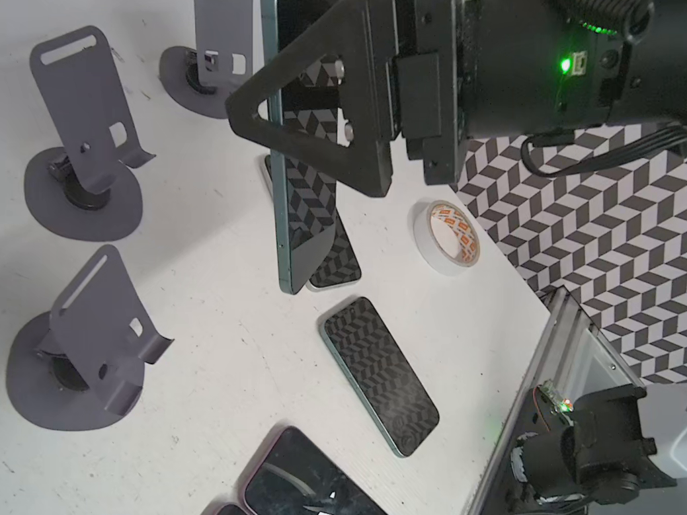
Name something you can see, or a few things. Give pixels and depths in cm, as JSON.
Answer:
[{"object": "flat phone", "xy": [338, 268], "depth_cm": 46.3}, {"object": "empty phone stand", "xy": [219, 24], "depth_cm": 43.6}, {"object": "teal phone", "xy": [303, 216], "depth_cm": 23.8}, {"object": "stands", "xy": [86, 112], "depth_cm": 29.5}]

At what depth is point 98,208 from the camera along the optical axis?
14.28 inches

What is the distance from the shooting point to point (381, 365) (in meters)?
0.434

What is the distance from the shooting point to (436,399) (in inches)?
18.13

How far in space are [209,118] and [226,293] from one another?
187 mm

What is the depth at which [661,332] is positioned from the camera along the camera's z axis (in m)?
0.653

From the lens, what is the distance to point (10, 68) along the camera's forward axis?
38.2cm

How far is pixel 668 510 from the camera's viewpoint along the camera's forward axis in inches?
23.21

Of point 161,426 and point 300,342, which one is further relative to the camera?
point 300,342

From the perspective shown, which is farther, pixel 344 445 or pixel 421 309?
pixel 421 309

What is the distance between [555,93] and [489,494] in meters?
0.389

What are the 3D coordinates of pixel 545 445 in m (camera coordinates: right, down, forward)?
(0.206, 0.182, 0.446)

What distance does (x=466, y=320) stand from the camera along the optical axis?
21.37 inches

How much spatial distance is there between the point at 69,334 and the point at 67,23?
1.119ft

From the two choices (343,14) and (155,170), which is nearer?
(343,14)

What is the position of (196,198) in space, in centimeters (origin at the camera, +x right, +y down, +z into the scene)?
(-13.5, -4.8, 41.8)

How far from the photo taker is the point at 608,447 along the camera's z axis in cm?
39.1

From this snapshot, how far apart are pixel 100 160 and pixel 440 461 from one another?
1.251ft
